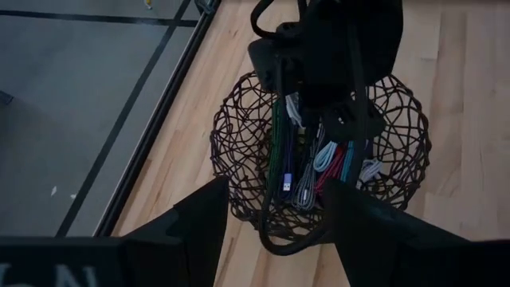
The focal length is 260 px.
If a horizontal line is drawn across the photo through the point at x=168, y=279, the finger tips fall above it.
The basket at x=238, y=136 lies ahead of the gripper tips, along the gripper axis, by 0.39 m.
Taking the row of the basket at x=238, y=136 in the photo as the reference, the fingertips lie below it.
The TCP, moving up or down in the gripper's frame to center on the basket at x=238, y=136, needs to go 0.10 m down.
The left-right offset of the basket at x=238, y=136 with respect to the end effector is 0.05 m to the left.
